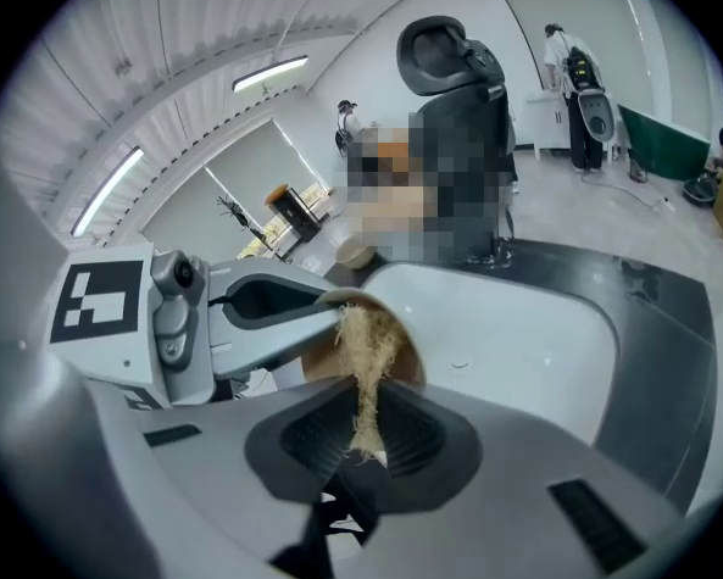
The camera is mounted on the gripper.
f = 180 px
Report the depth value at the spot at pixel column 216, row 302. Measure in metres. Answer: ~0.110 metres
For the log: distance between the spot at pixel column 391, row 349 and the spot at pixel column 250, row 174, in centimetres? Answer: ~423.8 centimetres
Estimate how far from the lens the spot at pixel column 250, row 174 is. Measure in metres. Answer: ~2.941 metres
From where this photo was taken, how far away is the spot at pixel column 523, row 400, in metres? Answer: ~0.148 metres
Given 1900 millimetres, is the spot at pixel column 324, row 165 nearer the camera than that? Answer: no
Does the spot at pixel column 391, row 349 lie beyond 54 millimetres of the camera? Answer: yes
